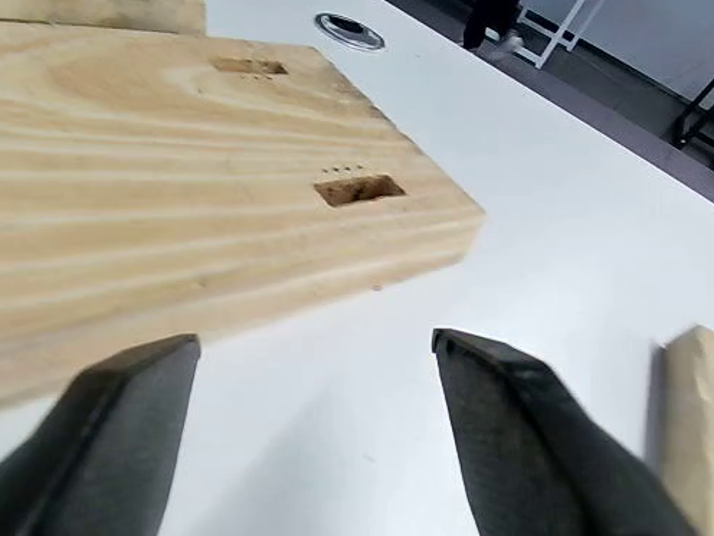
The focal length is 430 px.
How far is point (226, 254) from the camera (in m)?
0.12
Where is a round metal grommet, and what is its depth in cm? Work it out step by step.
Location: (344, 29)
Edge pixels: (316, 15), (381, 48)
Apparent size = sqrt((381 - 316)**2 + (48 - 15)**2) = 73 px
True size ~ 5.3 cm
Depth = focal length * true size / apparent size = 430 * 5.3 / 73 = 31.2 cm
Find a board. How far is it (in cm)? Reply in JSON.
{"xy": [111, 190], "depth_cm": 12.5}
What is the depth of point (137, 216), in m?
0.12
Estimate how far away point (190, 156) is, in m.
0.14
